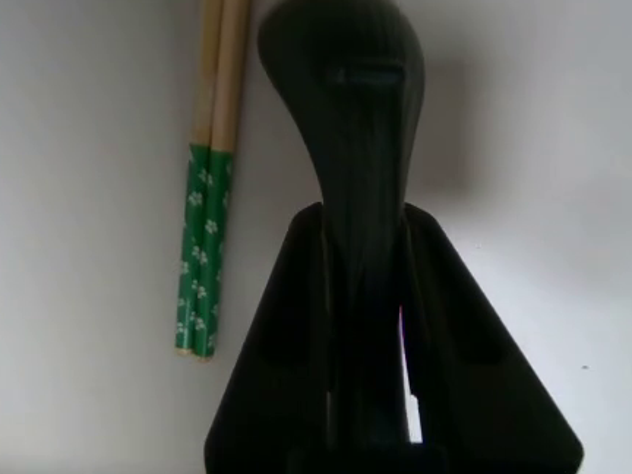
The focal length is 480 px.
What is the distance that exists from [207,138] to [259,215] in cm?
3.2

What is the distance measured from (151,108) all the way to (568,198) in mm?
149

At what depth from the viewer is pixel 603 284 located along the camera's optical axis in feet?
0.576

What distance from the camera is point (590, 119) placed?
160 mm

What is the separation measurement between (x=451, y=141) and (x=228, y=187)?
0.078m

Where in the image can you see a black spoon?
(341, 87)

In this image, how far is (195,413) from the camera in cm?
19.2

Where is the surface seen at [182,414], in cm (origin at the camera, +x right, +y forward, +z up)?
(-5.4, 19.2, -7.1)

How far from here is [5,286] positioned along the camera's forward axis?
0.592ft

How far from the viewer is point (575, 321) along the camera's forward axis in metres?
0.179

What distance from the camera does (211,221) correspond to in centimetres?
16.1

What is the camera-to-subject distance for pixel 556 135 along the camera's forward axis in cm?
16.2

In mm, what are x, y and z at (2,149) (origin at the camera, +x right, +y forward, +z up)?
(-109, 166, 30)

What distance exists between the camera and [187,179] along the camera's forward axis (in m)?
0.160

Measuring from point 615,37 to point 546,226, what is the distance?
0.066 m
